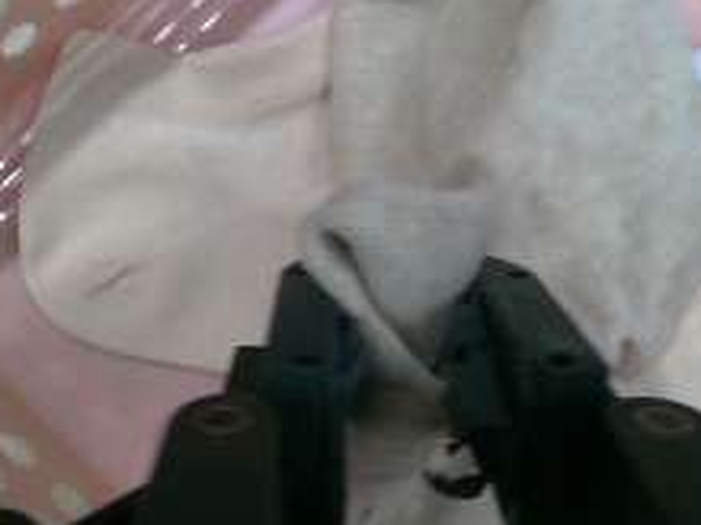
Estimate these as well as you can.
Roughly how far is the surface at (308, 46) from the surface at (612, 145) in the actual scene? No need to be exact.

3 inches.

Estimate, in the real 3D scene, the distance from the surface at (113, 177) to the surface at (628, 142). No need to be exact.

4 inches.

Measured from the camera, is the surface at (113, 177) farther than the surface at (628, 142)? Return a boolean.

True

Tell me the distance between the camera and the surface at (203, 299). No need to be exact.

6 inches.

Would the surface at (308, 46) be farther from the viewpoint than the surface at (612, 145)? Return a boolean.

True

